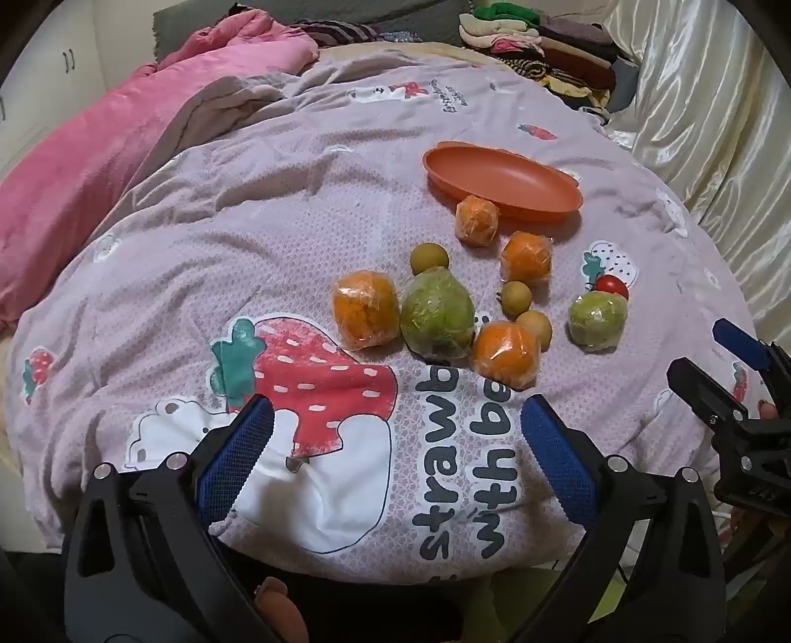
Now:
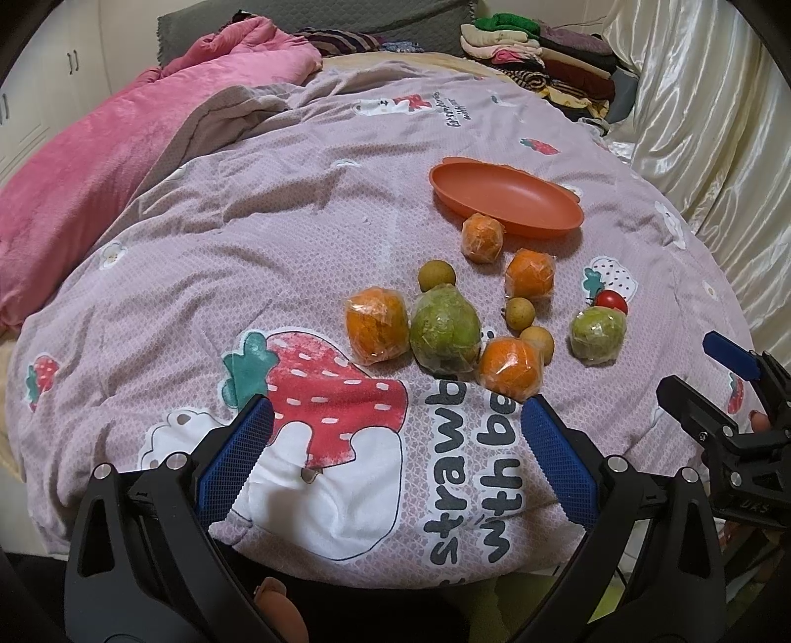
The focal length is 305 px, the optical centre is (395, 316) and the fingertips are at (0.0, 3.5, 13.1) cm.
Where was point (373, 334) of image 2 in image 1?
[361, 318]
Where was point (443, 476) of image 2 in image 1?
[434, 467]
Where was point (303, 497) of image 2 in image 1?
[288, 487]
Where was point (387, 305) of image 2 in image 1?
[375, 288]
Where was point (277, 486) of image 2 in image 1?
[263, 476]
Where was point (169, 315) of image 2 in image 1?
[158, 304]
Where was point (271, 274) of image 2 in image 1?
[260, 260]
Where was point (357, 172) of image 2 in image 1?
[349, 157]
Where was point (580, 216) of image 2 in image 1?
[578, 200]
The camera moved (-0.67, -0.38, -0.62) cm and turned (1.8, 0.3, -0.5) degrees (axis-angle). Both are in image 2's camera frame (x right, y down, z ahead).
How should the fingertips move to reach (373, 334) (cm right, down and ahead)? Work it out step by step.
In image 1: (361, 318)
Lens distortion: small
Corrected for the turn = (361, 318) rotated by (-1.8, -0.3, 0.5) degrees = (359, 327)
Disparity in x = 359 - 373 = -14 px
Pixels from centre = 359 - 395 = -36 px
Depth = (focal length * move right - pixels from centre * move ahead) / disparity = (305 * (-0.67) - (-36) * (-0.62)) / (-14) = (-204.35 - 22.32) / (-14) = -226.67 / (-14) = 16.2 cm
Right of the camera = (x - centre x) * depth / focal length = (373 - 395) * 16.2 / 305 = -1.2 cm
Down from the camera = (y - centre y) * depth / focal length = (334 - 316) * 16.2 / 305 = 1.0 cm
From the fingertips = (right, down, depth) - fingertips = (-1.2, 1.0, 16.2) - (0.0, 3.5, 13.1) = (-1.2, -2.5, 3.1) cm
Would closing now pinch that exact spot? no
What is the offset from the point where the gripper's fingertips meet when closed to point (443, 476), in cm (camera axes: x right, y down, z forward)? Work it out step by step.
In image 1: (434, 467)
Lens distortion: too large to triangulate
Depth ~ 13.7 cm
Right of the camera ~ 2.4 cm
Down from the camera ~ 8.0 cm
From the fingertips = (right, down, depth) - fingertips = (2.4, 8.0, 13.7) - (0.0, 3.5, 13.1) = (2.4, 4.5, 0.6) cm
Would closing now pinch that exact spot? no
